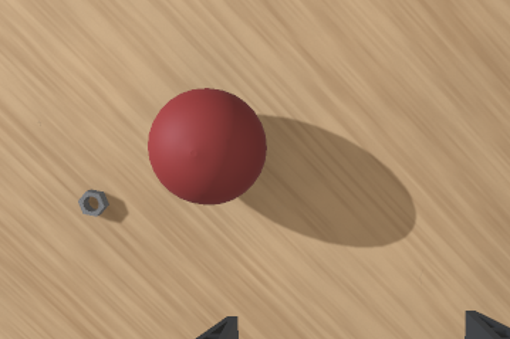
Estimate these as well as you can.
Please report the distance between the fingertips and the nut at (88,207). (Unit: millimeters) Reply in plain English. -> Straight-line range from the fingertips to the nut at (88,207): 194 millimeters.
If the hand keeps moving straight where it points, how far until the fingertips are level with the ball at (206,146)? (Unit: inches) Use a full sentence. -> The forward distance from the fingertips along the tool axis to the ball at (206,146) is 3.2 inches.
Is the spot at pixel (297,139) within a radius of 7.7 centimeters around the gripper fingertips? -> No.
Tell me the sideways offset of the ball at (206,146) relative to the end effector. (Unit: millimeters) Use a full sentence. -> To be in line with the ball at (206,146), the fingertips should slide 59 millimeters left.
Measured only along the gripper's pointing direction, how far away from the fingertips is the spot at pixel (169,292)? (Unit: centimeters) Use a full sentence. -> The spot at pixel (169,292) lies ahead of the gripper tips, along the gripper axis, by 13.9 centimeters.
